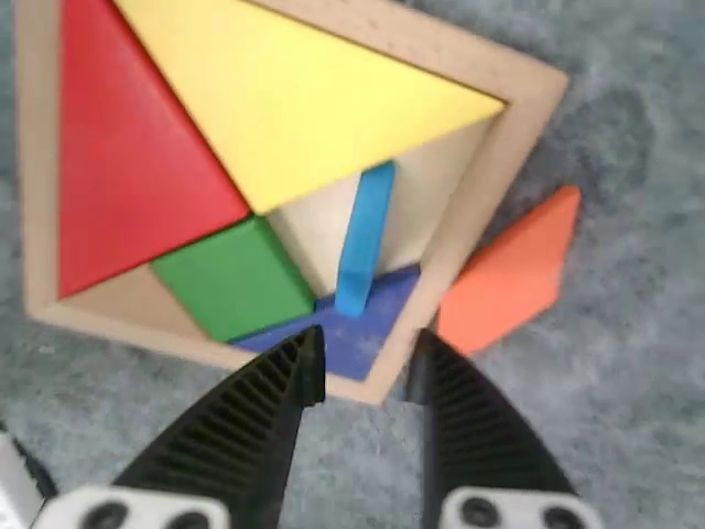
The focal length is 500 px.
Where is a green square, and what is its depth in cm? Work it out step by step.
Position in the image: (232, 277)
Opposite edges: (185, 308), (291, 260)
Size in the image = √((291 - 185)² + (308 - 260)²) = 116 px
Real size ≈ 3.7 cm
Distance = focal length · real size / size in the image = 500 · 3.7 / 116 = 15.9 cm
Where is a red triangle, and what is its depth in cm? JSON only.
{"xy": [127, 177], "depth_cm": 13.0}
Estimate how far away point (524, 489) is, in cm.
7.9
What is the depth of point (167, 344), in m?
0.16
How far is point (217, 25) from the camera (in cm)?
10.9
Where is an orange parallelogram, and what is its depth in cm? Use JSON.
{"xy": [512, 270], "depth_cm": 14.7}
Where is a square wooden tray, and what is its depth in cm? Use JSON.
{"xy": [518, 122], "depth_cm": 12.2}
